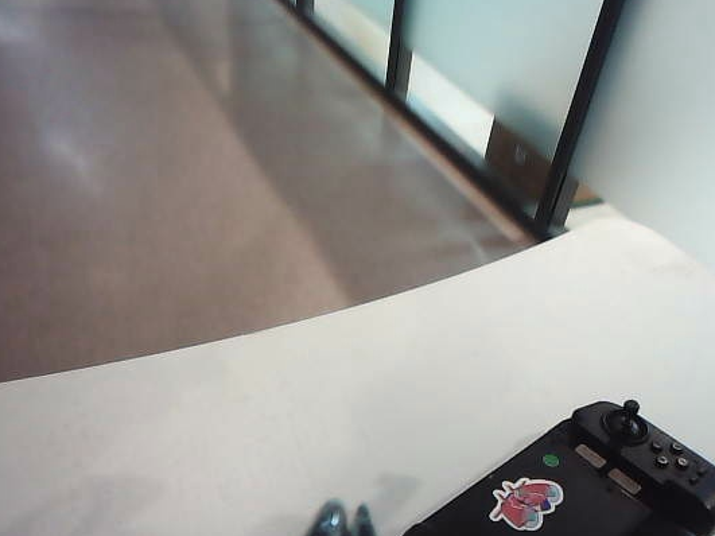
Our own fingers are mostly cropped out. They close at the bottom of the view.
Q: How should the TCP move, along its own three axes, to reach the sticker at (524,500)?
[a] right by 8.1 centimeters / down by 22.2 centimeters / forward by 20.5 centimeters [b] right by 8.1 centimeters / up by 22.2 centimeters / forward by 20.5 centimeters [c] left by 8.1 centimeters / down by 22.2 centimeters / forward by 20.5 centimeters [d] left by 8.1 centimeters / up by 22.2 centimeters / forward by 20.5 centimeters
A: a
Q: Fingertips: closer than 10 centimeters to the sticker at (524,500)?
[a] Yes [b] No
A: b
